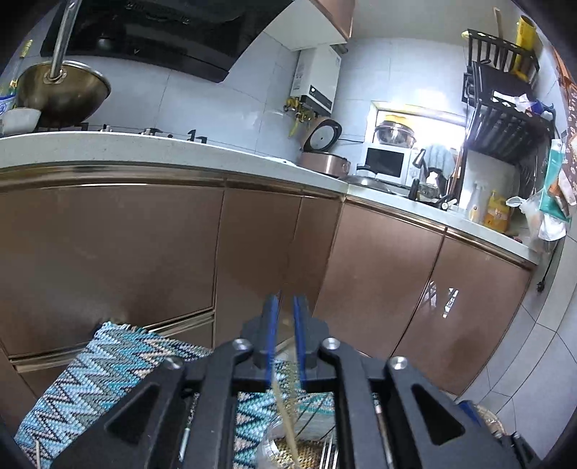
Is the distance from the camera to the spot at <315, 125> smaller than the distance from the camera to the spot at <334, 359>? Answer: No.
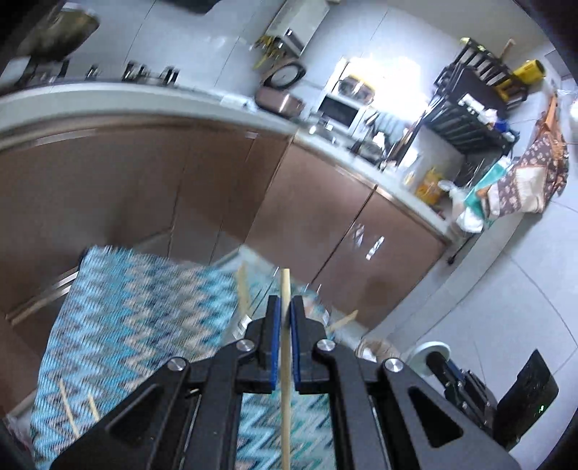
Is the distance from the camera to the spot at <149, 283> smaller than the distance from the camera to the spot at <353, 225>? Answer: Yes.
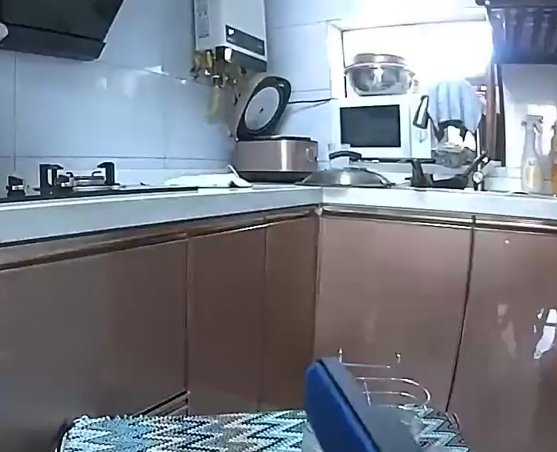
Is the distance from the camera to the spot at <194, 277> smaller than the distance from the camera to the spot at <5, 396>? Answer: No.
